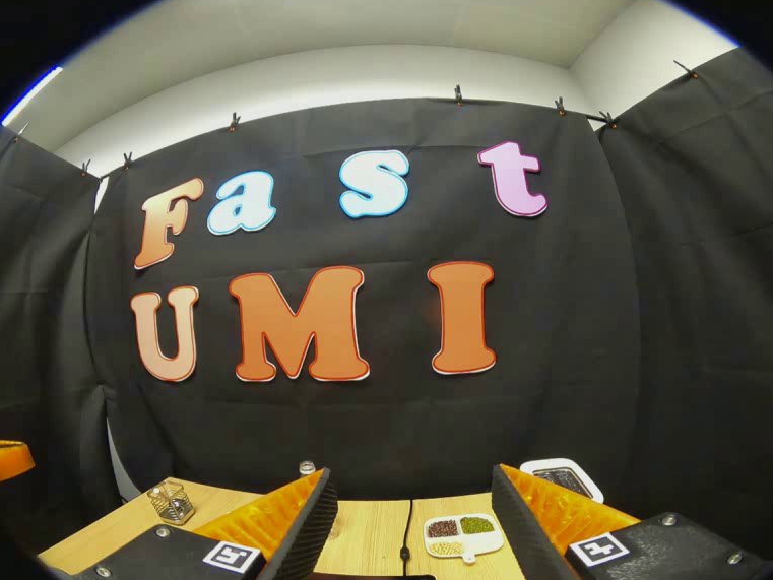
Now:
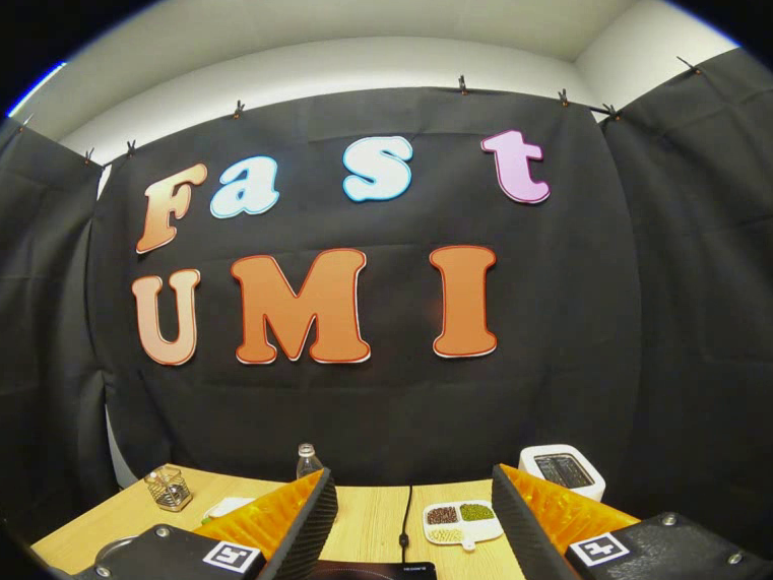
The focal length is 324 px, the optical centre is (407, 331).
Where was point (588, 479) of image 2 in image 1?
[587, 493]
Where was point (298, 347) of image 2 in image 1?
[297, 365]
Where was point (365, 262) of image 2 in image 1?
[362, 280]
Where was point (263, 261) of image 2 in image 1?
[261, 279]
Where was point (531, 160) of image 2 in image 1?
[528, 173]
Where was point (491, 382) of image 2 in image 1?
[490, 398]
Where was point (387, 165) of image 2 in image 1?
[384, 179]
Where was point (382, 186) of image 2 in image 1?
[379, 202]
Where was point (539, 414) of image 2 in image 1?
[538, 430]
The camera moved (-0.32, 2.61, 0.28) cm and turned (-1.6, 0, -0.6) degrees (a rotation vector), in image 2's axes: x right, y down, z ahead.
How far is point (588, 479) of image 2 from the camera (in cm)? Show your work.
In image 1: (587, 493)
Lens distortion: too large to triangulate
Estimated depth ≈ 41.7 cm
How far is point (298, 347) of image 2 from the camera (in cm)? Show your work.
In image 1: (297, 365)
Lens distortion: small
Corrected for the turn = (297, 365) rotated by (1.6, 0, 0.6) degrees = (297, 355)
Shift in y = 355 − 347 = 8 px, too small to triangulate
Estimated depth ≈ 76.4 cm
